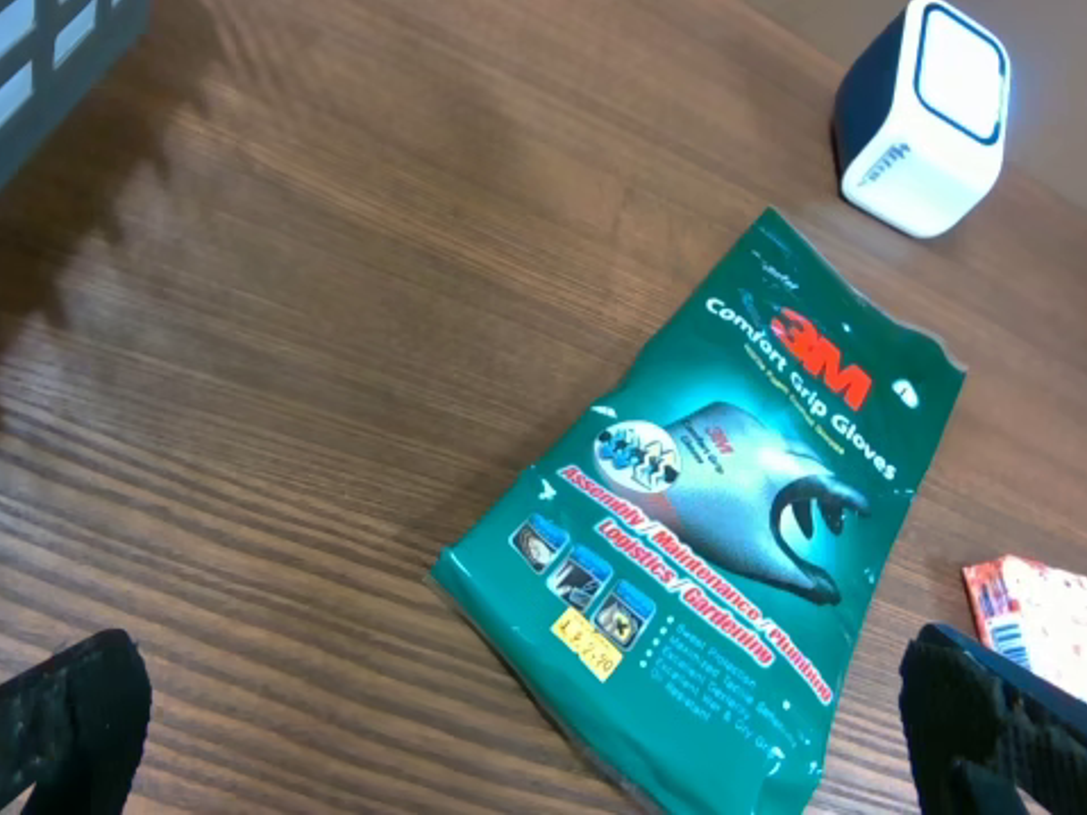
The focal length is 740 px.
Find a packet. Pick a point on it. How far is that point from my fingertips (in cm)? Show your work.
Where the fingertips would meet: pixel (521, 668), depth: about 9.5 cm
Packet: pixel (659, 577), depth: about 23.5 cm
Ahead = object depth - fingertip depth = 23.5 - 9.5 = 14.0 cm
Right of the fingertips: about 4.2 cm
Down from the fingertips: about 2.0 cm
Straight-line distance = sqrt(ahead^2 + right^2 + down^2) = sqrt(14.0^2 + 4.2^2 + 2.0^2) = 14.8 cm
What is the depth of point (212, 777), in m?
0.186
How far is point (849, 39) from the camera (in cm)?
58.1
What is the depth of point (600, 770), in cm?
22.9
